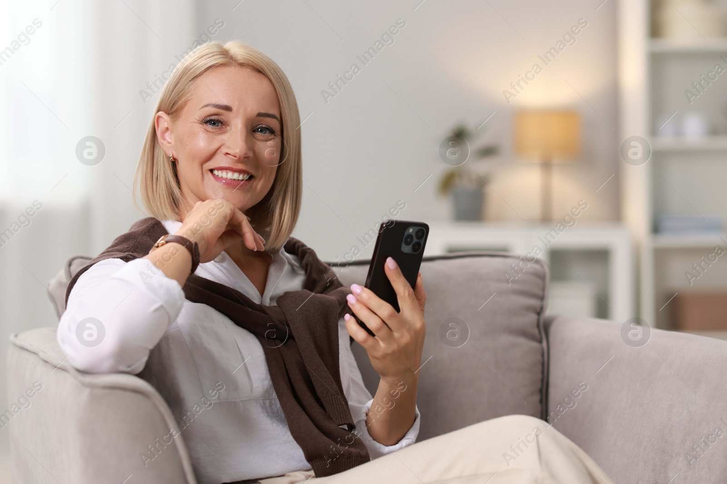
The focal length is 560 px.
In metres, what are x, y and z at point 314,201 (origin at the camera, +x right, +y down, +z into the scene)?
(-0.25, -0.20, 2.82)

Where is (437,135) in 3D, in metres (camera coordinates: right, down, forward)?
(0.39, -0.56, 2.98)

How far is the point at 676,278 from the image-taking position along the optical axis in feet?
9.84

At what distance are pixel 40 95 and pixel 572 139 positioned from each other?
237 cm

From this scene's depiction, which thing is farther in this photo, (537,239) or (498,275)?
(537,239)

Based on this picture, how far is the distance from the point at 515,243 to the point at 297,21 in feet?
4.94

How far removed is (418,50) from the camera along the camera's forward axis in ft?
9.78

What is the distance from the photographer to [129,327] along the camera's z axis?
648mm

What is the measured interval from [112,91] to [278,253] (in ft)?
5.31

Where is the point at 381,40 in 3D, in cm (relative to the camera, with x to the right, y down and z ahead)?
(10, -104, 292)

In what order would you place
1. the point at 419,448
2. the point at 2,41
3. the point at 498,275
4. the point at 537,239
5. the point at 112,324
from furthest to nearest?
the point at 537,239 → the point at 2,41 → the point at 498,275 → the point at 419,448 → the point at 112,324

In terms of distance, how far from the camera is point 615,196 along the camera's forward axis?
3.14 meters

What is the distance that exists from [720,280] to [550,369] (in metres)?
2.34

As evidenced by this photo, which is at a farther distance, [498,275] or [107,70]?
[107,70]

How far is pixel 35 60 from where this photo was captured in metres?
2.15

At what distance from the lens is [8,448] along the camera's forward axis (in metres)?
2.13

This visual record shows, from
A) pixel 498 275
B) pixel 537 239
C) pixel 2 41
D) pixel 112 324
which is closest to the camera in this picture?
pixel 112 324

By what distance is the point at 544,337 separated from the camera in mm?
1258

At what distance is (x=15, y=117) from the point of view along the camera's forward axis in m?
2.12

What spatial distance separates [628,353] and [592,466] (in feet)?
1.17

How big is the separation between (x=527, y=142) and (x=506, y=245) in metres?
0.54

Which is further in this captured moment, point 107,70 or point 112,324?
point 107,70

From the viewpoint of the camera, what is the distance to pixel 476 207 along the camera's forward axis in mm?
2838
